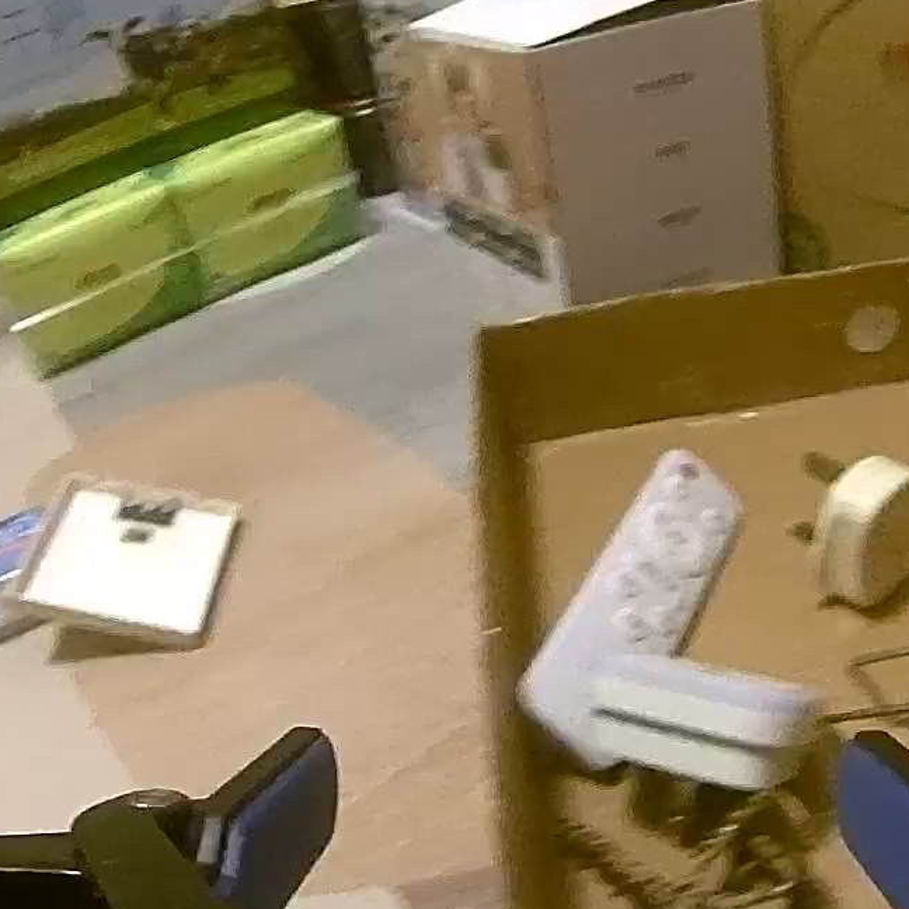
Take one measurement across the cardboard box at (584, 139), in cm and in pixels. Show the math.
Real size ≈ 17.0 cm
Edges: (433, 157), (769, 117)
Size in the image = √((769 − 433)² + (157 − 117)²) = 338 px
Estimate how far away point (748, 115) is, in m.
0.48
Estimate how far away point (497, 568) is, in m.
0.35
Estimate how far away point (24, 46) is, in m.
0.59
